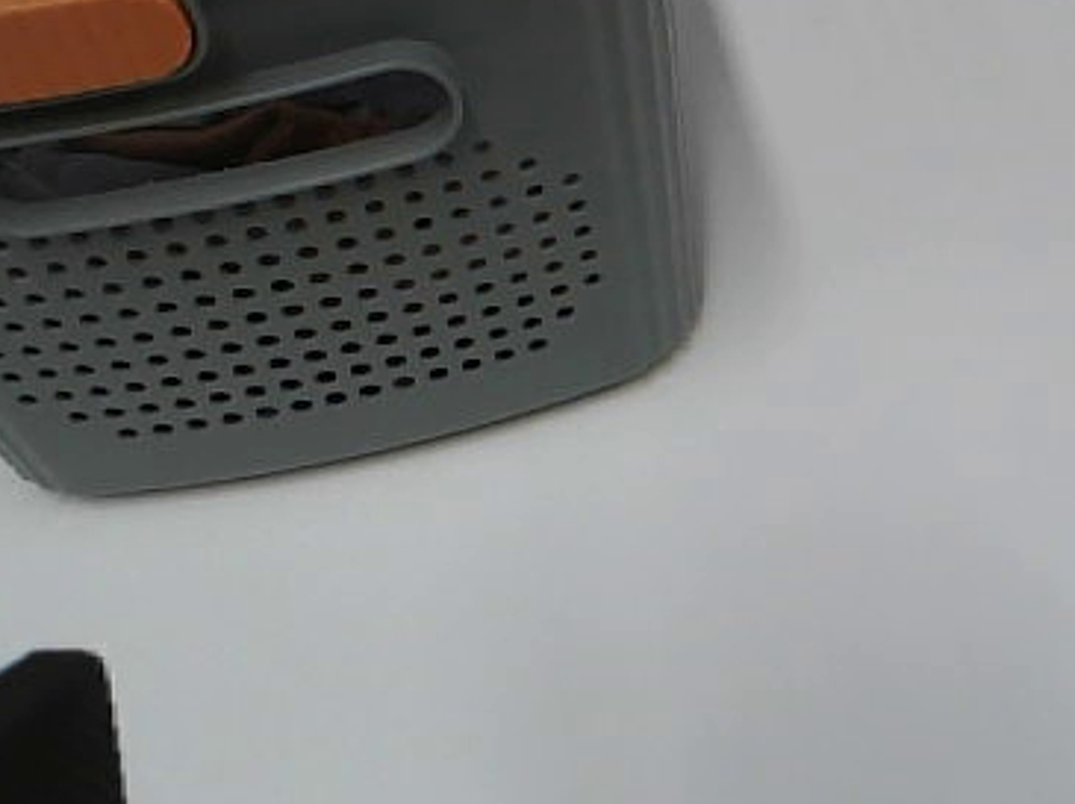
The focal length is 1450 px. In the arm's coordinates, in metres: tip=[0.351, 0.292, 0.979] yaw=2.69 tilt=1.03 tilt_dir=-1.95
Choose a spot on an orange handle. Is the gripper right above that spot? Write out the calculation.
Orange handle: pixel (33, 39)
Where the gripper would land: below the picture
Offset right in the picture ≈ -0.139 m
Offset up in the picture ≈ 0.193 m
Picture right, in the arm's axes = (cos(yaw), sin(yaw)) = (cos(2.69), sin(2.69)) = (-0.900, 0.436)
Picture up, in the arm's axes = (-sin(yaw), cos(yaw)) = (-0.436, -0.900)
Move = offset right × picture right + offset up × picture up = -0.139 × (-0.900, 0.436) + 0.193 × (-0.436, -0.900) = (0.041, -0.234) m
Target = tip + move = (0.351, 0.292) + (0.041, -0.234) = (0.392, 0.058) m
Length of the move = √(0.041² + (-0.234)²) = 0.238 m
Lined up (within 0.02 m)? 0.238 ≥ 0.02, so no
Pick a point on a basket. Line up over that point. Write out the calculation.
Basket: pixel (484, 260)
Where the gripper would land: below the picture
Offset right in the picture ≈ -0.067 m
Offset up in the picture ≈ 0.220 m
Picture right, in the arm's axes = (cos(yaw), sin(yaw)) = (cos(2.69), sin(2.69)) = (-0.900, 0.436)
Picture up, in the arm's axes = (-sin(yaw), cos(yaw)) = (-0.436, -0.900)
Move = offset right × picture right + offset up × picture up = -0.067 × (-0.900, 0.436) + 0.220 × (-0.436, -0.900) = (-0.036, -0.227) m
Target = tip + move = (0.351, 0.292) + (-0.036, -0.227) = (0.315, 0.065) m
Length of the move = √((-0.036)² + (-0.227)²) = 0.230 m
Already lined up (within 0.02 m)? 0.230 ≥ 0.02, so no
